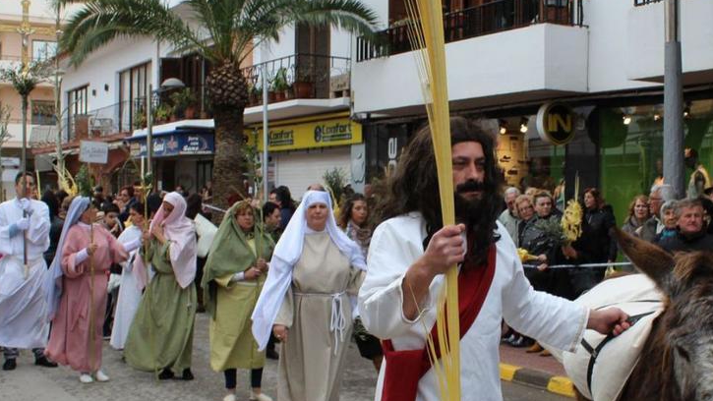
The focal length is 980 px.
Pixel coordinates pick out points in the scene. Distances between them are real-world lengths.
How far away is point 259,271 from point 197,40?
13.9 m

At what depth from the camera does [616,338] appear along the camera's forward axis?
4349mm

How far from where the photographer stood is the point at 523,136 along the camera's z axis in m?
19.2

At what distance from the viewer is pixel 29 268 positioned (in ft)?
36.9

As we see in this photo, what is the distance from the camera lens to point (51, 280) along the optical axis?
421 inches

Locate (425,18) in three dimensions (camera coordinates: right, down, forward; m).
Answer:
(0.17, -0.44, 2.38)

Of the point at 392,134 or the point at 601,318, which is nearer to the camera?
the point at 601,318

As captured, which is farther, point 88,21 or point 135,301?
point 88,21

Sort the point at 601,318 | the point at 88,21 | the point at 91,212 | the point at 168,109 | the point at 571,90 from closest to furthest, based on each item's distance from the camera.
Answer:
the point at 601,318, the point at 91,212, the point at 571,90, the point at 88,21, the point at 168,109

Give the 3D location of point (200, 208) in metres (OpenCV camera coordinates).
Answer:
(-2.03, 0.11, 12.98)

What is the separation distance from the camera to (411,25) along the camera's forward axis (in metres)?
2.55

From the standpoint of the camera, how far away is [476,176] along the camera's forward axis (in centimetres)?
329

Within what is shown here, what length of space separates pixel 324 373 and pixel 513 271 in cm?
412

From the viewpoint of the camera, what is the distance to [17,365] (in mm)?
11378

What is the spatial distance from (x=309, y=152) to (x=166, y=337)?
16276mm

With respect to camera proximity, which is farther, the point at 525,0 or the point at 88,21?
the point at 88,21

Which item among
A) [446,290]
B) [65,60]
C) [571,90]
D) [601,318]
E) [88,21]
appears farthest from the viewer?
[65,60]

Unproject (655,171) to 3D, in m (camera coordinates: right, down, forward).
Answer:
(5.13, -0.51, 16.46)

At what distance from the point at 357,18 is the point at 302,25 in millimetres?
3792

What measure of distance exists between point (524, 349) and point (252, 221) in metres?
4.12

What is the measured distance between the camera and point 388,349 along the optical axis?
3251 mm

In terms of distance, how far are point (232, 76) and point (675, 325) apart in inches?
747

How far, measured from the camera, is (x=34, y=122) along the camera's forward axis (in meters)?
49.9
